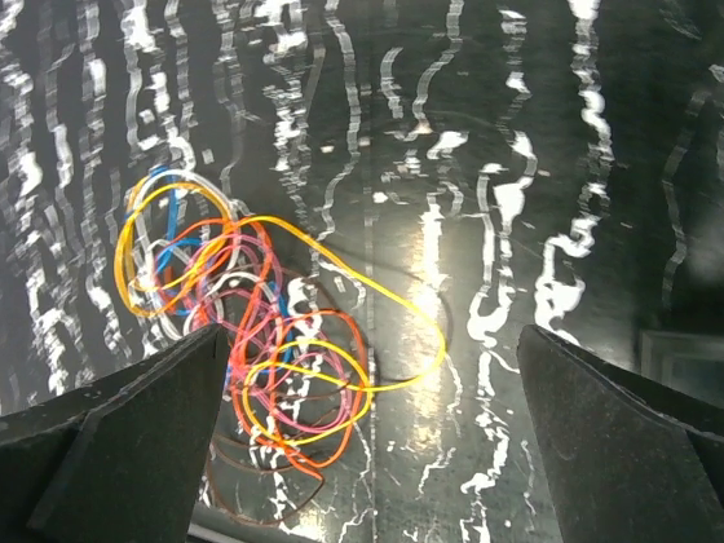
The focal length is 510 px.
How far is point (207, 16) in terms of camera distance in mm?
358

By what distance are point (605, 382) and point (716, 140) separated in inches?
7.88

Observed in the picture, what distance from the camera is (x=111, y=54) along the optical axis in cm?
40.6

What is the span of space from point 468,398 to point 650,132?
179 millimetres

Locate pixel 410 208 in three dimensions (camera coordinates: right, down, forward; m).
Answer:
(0.030, -0.038, 0.309)

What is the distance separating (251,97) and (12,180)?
11.66 inches

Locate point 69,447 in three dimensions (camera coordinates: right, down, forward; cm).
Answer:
(-4.3, 2.6, 7.5)

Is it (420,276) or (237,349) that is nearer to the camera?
(420,276)

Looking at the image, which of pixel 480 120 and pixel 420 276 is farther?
pixel 420 276

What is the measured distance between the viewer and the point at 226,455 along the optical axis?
413 mm

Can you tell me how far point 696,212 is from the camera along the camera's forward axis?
24.1 centimetres

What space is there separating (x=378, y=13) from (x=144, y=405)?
276mm

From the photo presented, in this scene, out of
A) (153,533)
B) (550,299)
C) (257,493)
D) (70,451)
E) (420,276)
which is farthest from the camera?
(257,493)

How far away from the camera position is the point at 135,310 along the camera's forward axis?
0.437m

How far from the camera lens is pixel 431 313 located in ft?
1.026

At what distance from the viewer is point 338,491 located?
36.7cm

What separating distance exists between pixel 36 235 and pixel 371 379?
363mm

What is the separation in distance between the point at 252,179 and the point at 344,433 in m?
0.191

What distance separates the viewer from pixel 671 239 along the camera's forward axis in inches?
9.73

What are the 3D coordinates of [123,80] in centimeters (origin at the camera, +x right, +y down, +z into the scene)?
(-18.9, -15.1, 40.4)

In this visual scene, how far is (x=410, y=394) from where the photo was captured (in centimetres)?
32.8

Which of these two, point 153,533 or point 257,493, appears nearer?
point 153,533

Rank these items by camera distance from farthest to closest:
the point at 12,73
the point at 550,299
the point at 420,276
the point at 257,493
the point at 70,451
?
the point at 12,73, the point at 257,493, the point at 420,276, the point at 550,299, the point at 70,451
